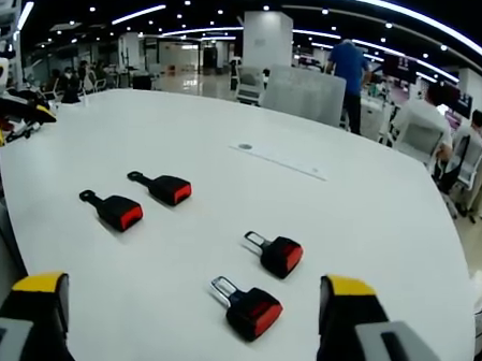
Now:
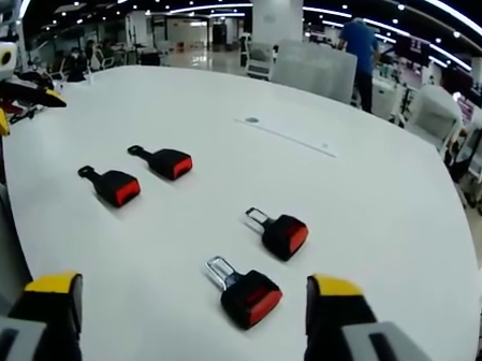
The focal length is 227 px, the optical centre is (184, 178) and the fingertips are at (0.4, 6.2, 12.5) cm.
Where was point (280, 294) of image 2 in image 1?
[281, 308]
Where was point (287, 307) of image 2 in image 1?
[287, 320]
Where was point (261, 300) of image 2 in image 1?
[264, 314]
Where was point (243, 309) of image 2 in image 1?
[248, 322]
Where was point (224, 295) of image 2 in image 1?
[229, 311]
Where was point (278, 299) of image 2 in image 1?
[279, 312]
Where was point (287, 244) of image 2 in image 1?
[284, 262]
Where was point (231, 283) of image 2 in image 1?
[235, 300]
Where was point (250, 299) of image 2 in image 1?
[253, 313]
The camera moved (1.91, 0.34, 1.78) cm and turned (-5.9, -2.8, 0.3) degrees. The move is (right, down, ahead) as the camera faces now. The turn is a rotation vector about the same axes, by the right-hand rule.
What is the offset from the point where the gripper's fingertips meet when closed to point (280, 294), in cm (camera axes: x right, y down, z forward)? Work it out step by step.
Same point in image 1: (281, 308)
Lens distortion: too large to triangulate
Depth by eye ≈ 18.7 cm
Right of the camera ≈ 9.4 cm
Down from the camera ≈ 11.5 cm
From the fingertips = (right, down, depth) − fingertips = (9.4, 11.5, 18.7) − (0.4, 6.2, 12.5) = (9.0, 5.3, 6.2) cm
Would the fingertips close on that exact spot? no
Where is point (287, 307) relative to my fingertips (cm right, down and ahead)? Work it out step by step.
Same point in image 1: (287, 320)
Lens distortion: too large to triangulate
Depth by eye ≈ 19.2 cm
Right of the camera ≈ 10.8 cm
Down from the camera ≈ 13.6 cm
From the fingertips = (right, down, depth) − fingertips = (10.8, 13.6, 19.2) − (0.4, 6.2, 12.5) = (10.4, 7.4, 6.7) cm
Would the fingertips close on that exact spot? no
